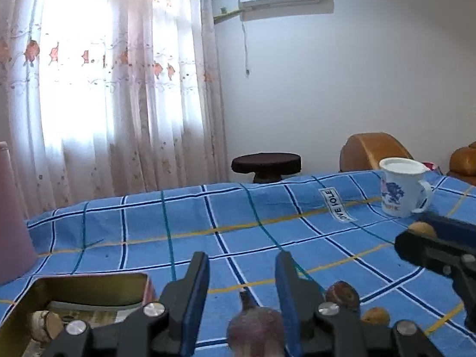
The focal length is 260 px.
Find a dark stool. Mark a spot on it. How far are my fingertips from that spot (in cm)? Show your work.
Where the fingertips would meet: pixel (241, 262), depth ≈ 13.1 cm
Dark stool: pixel (269, 168), depth ≈ 214.3 cm
Ahead = object depth - fingertip depth = 214.3 - 13.1 = 201.2 cm
Right of the fingertips ≈ 22.7 cm
Down from the fingertips ≈ -24.1 cm
Straight-line distance = sqrt(ahead^2 + right^2 + down^2) = sqrt(201.2^2 + 22.7^2 + (-24.1)^2) = 203.9 cm
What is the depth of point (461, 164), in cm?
186.2
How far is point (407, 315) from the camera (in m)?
0.204
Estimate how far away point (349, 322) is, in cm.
7.0
